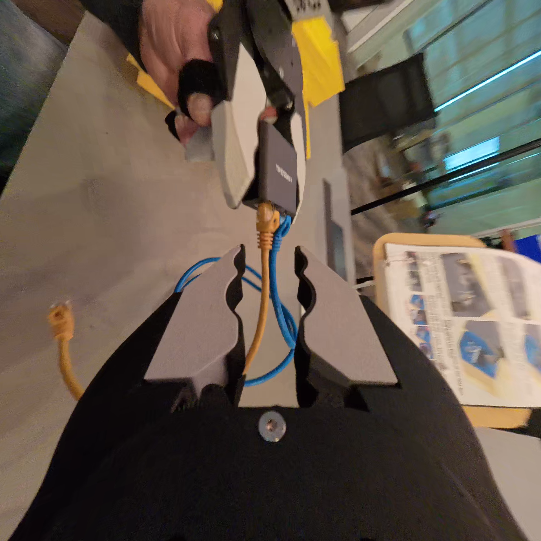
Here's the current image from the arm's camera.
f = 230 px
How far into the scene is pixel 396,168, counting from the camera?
around 4868 millimeters
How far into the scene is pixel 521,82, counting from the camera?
around 4478 millimeters
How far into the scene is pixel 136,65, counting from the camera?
around 308 millimeters
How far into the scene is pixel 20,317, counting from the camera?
around 199 millimeters
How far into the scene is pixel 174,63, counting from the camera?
around 170 millimeters
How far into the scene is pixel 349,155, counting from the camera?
around 3052 millimeters
